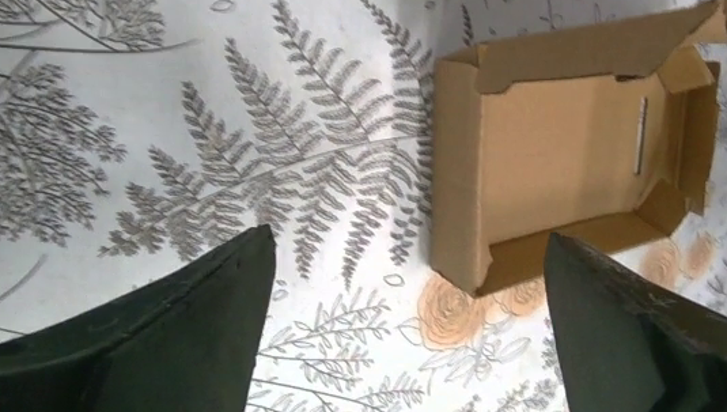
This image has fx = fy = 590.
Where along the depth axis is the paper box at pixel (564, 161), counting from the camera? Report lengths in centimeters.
The camera is 25.6cm from the paper box at pixel (564, 161).

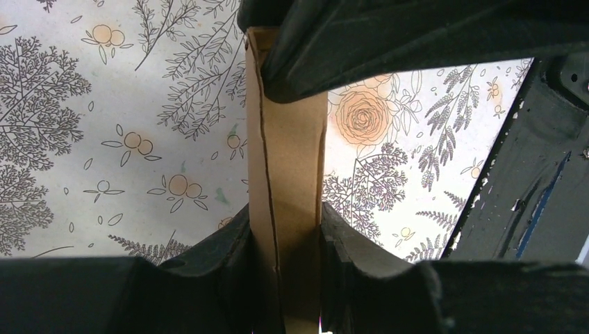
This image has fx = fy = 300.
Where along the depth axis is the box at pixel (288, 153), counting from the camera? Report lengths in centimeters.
The camera is 9.7cm from the box at pixel (288, 153).

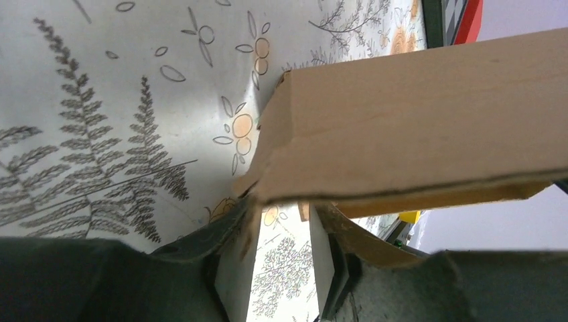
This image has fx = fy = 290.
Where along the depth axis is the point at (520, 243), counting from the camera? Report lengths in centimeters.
The camera is 58.2cm from the point at (520, 243).

